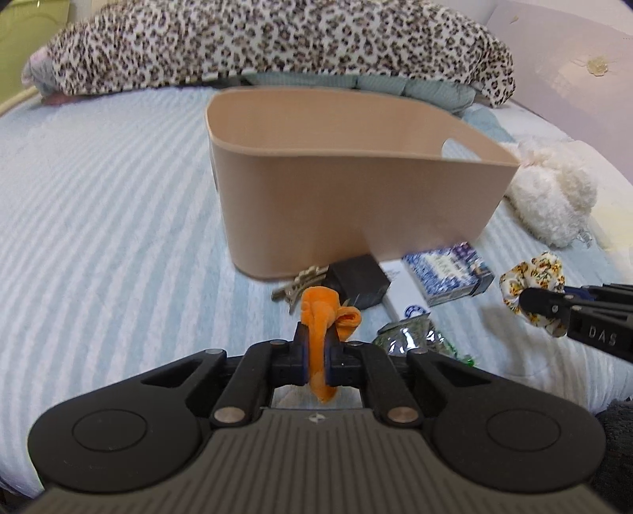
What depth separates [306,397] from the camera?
0.17 metres

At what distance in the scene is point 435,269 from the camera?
25.1 centimetres

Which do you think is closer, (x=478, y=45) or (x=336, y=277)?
(x=336, y=277)

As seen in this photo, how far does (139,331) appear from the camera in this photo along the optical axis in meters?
0.18

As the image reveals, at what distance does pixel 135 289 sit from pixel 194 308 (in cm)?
5.7

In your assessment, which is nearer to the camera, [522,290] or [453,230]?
[522,290]

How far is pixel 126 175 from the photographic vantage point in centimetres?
31.6

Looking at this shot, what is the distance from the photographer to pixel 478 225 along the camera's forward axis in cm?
27.6

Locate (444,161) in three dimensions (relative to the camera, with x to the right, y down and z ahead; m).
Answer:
(0.090, -0.068, 0.188)

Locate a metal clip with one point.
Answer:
(297, 283)

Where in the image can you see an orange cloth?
[325, 316]

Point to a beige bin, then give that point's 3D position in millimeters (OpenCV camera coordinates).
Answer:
(356, 206), at (27, -35, 199)

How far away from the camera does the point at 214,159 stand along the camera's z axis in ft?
0.58

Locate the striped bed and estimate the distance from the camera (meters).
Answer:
(99, 237), 0.238 meters

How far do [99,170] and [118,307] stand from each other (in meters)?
0.25

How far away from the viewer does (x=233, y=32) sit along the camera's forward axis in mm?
534

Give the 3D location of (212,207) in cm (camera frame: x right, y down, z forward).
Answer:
(-11.1, -5.3, 29.5)

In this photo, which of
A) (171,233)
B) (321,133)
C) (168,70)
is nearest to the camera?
(171,233)

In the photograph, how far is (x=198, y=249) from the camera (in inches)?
9.87

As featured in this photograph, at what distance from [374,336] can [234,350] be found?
0.343 feet

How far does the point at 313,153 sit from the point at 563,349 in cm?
32.4
